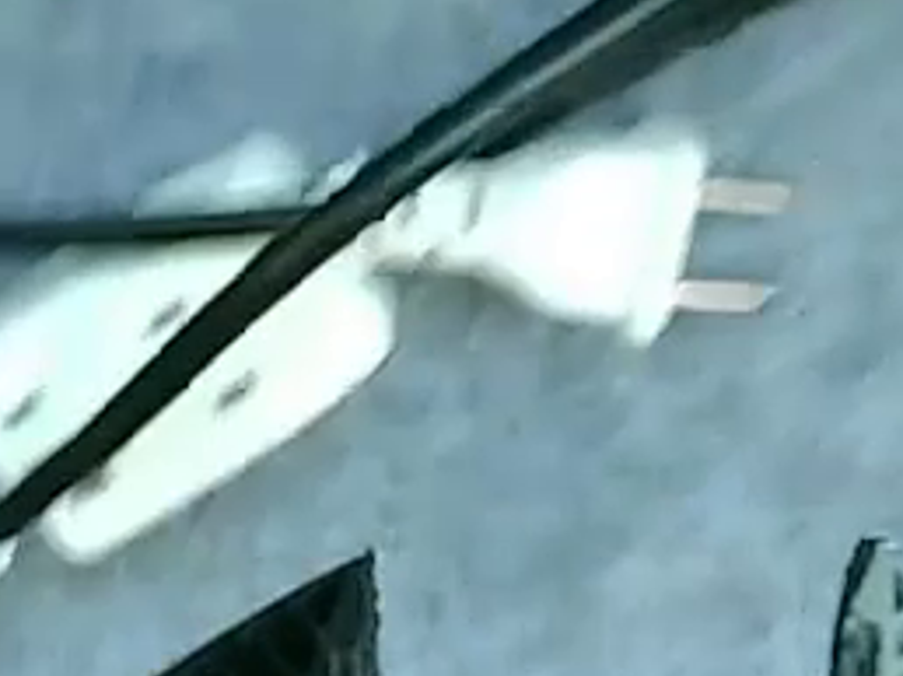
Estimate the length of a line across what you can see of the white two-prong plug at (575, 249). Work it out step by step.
Actual size ≈ 2.1 cm
Endpoints: (555, 316), (609, 139)
Size in the image = √((609 - 555)² + (316 - 139)²) = 185 px
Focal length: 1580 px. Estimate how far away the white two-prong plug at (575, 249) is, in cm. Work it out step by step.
Distance = focal length × actual size / size in the image = 1580 × 2.1 / 185 = 17.9 cm
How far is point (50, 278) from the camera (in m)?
0.179
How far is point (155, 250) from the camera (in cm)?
17.4
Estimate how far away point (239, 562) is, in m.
0.212
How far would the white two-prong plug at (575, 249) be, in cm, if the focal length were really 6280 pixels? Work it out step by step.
Distance = focal length × actual size / size in the image = 6280 × 2.1 / 185 = 71.3 cm
